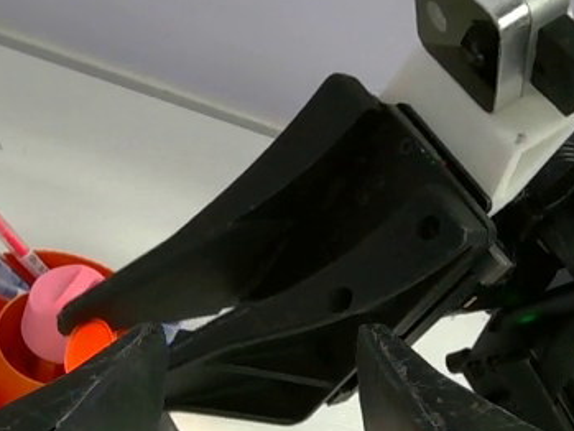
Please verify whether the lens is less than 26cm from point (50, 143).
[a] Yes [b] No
[b] No

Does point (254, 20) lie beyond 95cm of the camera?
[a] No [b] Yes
[a] No

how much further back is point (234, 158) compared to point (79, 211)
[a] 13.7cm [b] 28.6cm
[a] 13.7cm

